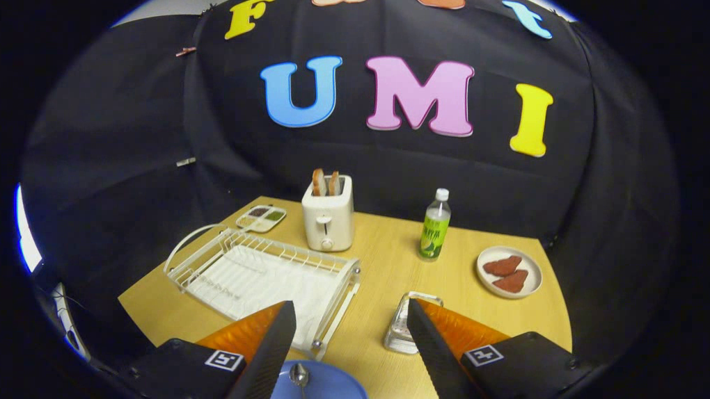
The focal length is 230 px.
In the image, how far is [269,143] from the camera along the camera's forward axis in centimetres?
83.9

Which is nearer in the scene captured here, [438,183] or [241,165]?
[438,183]

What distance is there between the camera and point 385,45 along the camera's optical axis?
54.6 cm

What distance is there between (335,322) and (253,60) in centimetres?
100.2

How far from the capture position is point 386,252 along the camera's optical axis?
0.584m

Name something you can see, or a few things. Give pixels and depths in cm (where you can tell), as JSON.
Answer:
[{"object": "metal spoon", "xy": [301, 379], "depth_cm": 24.1}, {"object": "white wire dish rack", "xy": [256, 277]}, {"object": "white toaster", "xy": [328, 215], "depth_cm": 53.7}, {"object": "small clear basket", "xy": [400, 329]}, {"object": "clear bottle", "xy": [435, 229]}, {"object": "small divided dish", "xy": [262, 218], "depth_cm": 72.8}]

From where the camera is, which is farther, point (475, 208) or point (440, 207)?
point (475, 208)

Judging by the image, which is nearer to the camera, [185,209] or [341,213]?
[341,213]

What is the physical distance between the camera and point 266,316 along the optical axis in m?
0.107

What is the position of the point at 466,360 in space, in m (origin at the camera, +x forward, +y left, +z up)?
(0.059, -0.045, -0.072)

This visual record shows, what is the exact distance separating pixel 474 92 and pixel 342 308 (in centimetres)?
74.9

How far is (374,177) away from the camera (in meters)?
0.794

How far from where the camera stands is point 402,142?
0.703m

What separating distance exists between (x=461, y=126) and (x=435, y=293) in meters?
0.551

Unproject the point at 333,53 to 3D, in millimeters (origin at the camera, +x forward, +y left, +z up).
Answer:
(597, 69, 550)

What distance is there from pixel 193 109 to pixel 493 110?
4.053ft

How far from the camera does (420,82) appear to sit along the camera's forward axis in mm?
585

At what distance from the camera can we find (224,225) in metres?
0.695
